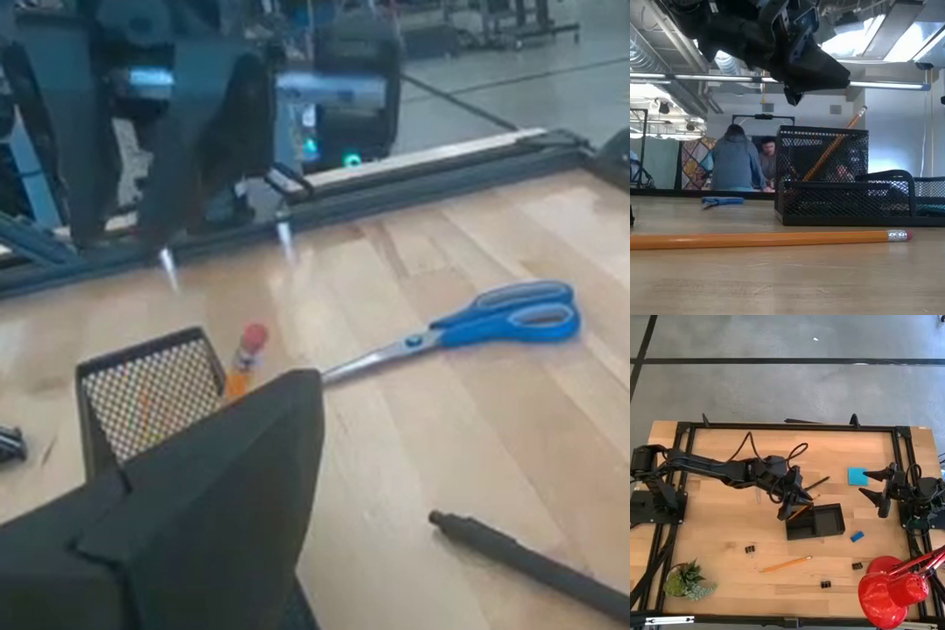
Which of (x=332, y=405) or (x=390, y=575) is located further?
(x=332, y=405)

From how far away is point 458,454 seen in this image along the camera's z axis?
0.41m

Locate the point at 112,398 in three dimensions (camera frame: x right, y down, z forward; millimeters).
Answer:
(-84, 36, 365)

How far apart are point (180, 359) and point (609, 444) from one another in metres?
0.21

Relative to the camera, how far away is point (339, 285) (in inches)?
25.53

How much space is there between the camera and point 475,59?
428.9 cm

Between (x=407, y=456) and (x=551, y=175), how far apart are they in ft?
1.58

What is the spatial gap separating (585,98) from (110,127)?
13.029 feet

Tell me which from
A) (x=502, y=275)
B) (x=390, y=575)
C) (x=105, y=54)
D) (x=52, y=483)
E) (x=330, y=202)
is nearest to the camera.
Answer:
(x=105, y=54)

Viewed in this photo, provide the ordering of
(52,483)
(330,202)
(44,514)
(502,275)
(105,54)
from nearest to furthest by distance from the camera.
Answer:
(44,514), (105,54), (52,483), (502,275), (330,202)

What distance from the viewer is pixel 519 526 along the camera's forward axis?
0.35 metres

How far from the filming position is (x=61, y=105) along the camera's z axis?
10.93 inches

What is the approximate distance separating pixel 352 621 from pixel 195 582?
27.7cm

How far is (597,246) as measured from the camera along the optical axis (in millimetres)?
611

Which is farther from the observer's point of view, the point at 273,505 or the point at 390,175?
the point at 390,175

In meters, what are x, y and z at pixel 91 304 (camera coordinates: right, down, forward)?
(-0.185, -0.010, 0.724)

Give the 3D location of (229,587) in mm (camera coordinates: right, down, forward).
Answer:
(-8, 26, 78)

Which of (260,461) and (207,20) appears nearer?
(260,461)

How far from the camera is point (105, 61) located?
28.5 centimetres

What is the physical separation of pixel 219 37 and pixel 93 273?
0.53 m

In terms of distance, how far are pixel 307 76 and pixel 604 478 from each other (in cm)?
22.9

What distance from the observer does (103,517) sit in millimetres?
68

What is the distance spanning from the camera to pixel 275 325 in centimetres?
60.2
